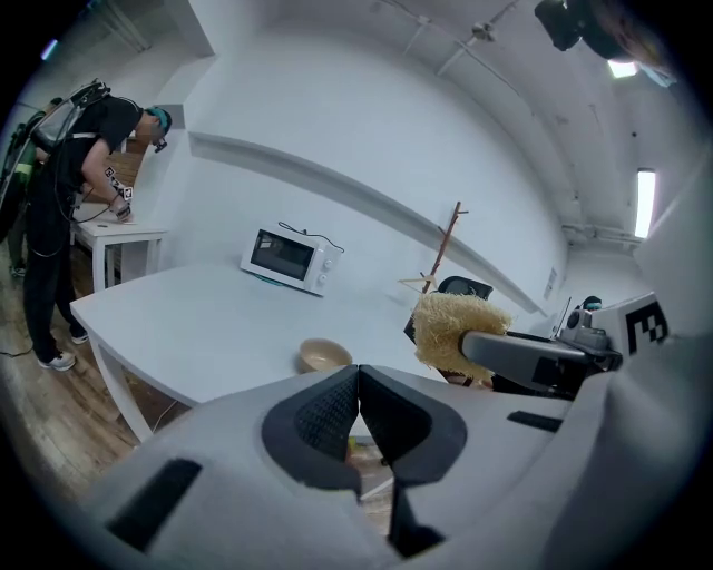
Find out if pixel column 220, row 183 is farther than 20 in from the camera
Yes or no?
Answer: Yes
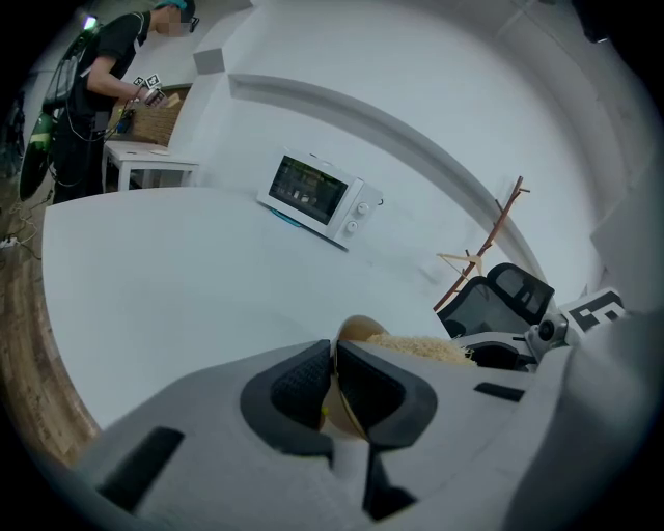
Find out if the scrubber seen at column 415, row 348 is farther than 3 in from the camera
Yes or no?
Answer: Yes
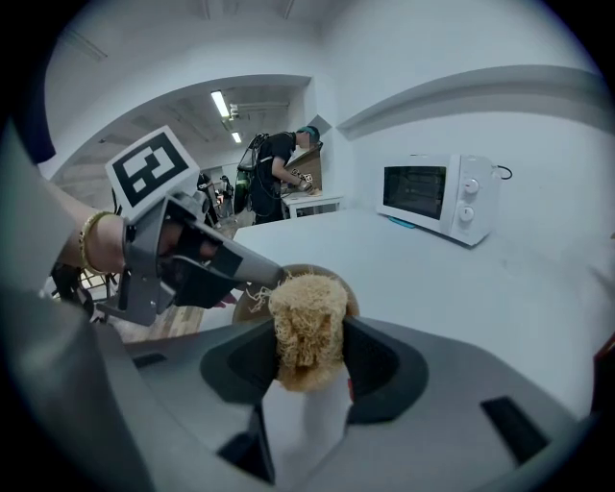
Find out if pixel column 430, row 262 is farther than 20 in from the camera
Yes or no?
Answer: No
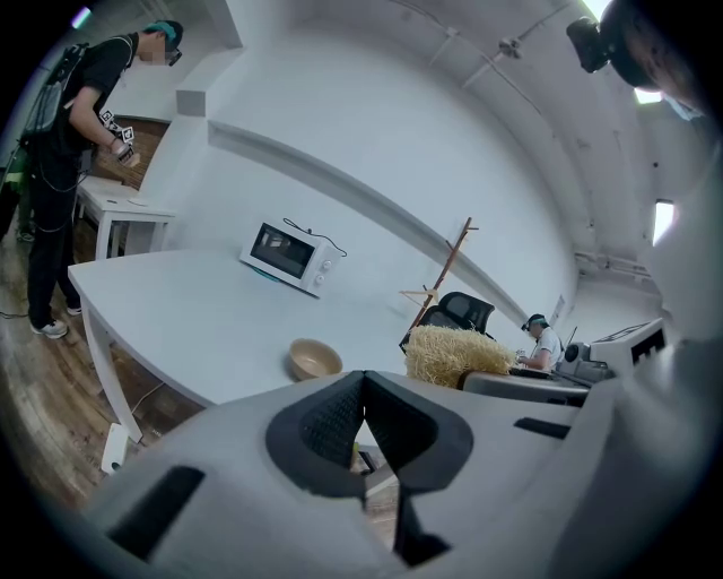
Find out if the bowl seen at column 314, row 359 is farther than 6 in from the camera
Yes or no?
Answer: Yes
